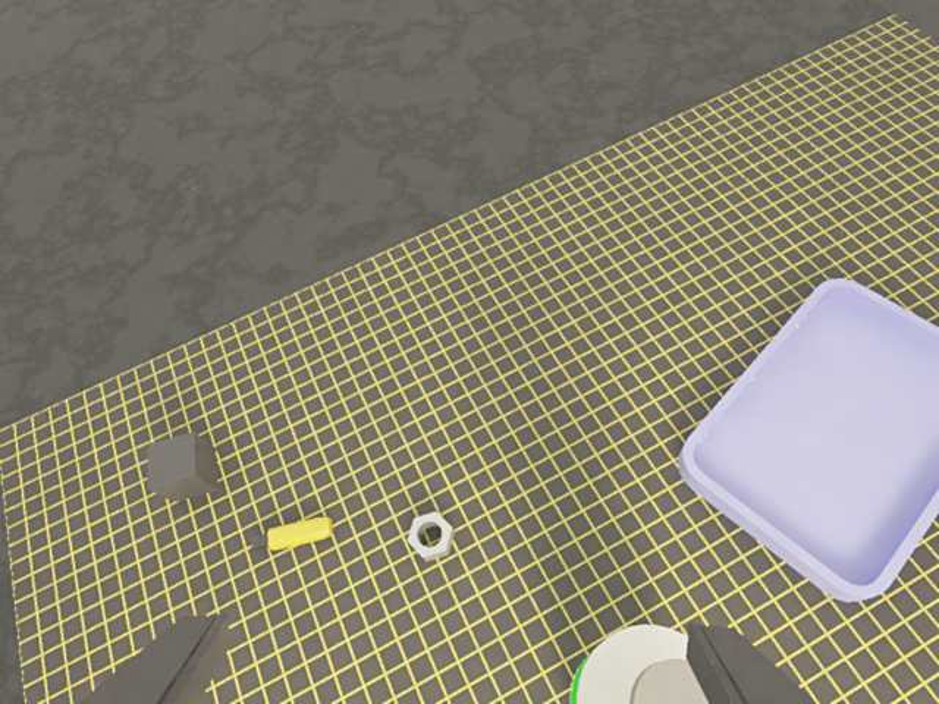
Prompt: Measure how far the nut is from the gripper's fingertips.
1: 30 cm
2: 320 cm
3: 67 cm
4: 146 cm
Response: 1: 30 cm

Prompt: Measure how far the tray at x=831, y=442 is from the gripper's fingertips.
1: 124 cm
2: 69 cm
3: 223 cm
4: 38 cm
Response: 4: 38 cm

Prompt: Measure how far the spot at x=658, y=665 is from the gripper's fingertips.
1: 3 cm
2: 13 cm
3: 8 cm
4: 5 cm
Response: 2: 13 cm

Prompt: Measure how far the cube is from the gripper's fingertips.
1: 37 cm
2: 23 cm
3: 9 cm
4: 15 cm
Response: 1: 37 cm

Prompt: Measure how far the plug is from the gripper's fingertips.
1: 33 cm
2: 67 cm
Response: 1: 33 cm

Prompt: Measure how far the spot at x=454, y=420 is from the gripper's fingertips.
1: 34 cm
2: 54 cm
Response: 1: 34 cm

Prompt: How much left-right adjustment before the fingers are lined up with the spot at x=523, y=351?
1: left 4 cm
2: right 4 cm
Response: 2: right 4 cm

